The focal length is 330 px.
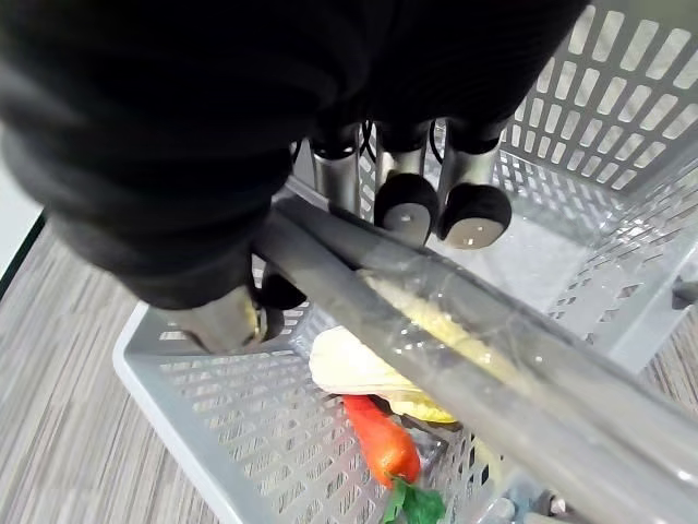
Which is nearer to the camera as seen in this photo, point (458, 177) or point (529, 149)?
point (458, 177)

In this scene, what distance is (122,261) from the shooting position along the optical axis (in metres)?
0.065

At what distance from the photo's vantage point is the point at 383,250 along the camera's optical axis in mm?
81

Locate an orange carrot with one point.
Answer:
(377, 442)

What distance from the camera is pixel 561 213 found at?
332mm

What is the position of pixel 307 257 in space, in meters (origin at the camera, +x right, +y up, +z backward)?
(-0.009, 0.004, -0.085)

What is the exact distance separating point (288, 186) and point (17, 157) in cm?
5.7

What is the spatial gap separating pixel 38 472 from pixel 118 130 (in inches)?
51.71

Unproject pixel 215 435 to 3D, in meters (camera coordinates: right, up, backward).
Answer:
(-0.088, -0.112, -0.231)

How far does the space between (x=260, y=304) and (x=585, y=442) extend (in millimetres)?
83

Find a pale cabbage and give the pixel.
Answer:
(354, 370)

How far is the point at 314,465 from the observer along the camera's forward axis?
0.268 m

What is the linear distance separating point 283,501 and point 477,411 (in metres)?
0.216

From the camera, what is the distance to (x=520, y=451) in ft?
0.205

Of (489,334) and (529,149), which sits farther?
(529,149)

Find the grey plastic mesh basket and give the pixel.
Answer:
(176,403)

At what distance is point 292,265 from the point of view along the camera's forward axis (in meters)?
0.086

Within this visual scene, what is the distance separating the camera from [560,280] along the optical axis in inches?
12.61

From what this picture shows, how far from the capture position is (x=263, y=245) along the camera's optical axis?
0.090 metres
